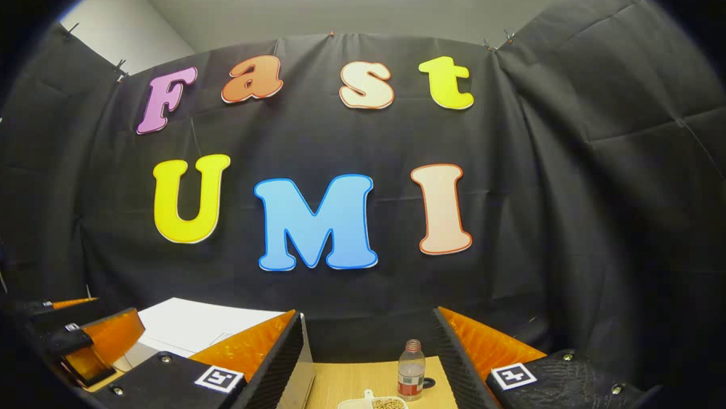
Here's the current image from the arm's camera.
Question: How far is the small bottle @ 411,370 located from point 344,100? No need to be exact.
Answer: 86 cm

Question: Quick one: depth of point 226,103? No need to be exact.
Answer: 72 cm

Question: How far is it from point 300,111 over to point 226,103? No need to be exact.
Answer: 28 cm

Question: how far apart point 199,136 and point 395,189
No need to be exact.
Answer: 67 cm

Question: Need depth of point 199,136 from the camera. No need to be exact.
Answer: 70 cm

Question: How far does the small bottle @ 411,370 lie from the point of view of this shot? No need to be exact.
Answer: 44 cm

